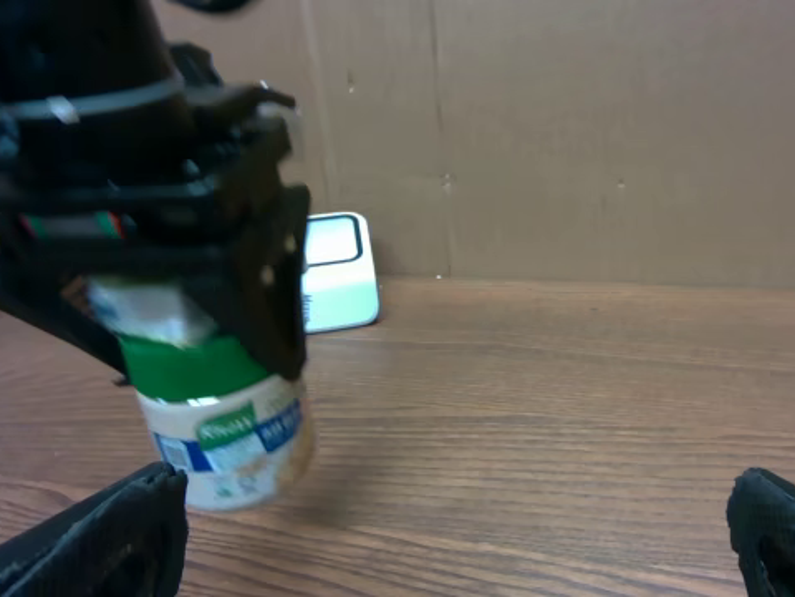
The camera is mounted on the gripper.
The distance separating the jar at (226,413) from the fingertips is 15.3 centimeters.
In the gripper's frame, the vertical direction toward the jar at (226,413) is down.
